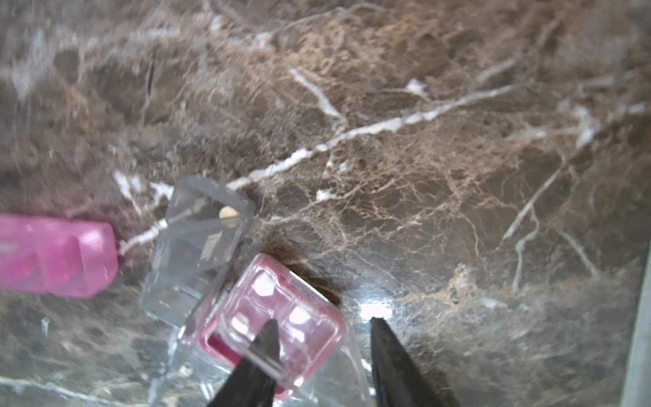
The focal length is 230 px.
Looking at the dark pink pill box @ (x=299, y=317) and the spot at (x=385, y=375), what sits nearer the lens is the spot at (x=385, y=375).
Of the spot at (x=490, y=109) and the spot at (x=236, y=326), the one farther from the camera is the spot at (x=236, y=326).
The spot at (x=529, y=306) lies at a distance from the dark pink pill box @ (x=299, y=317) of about 142 mm.
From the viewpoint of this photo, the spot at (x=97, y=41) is 124 mm away.
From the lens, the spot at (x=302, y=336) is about 141 mm away.
